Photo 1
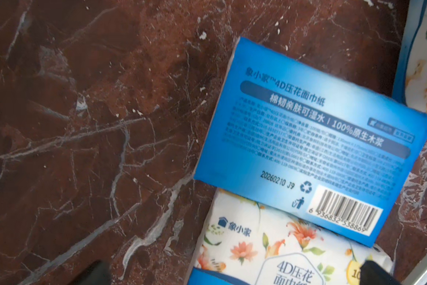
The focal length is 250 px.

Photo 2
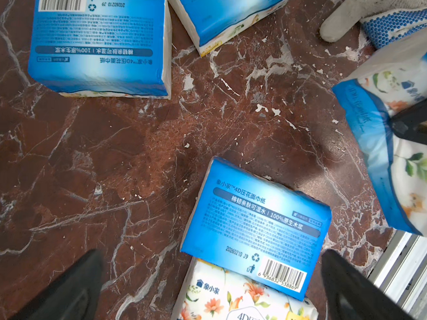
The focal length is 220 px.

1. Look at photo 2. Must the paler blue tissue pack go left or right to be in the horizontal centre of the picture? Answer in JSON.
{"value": "right"}
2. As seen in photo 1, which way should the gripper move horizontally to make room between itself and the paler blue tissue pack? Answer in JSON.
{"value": "left"}
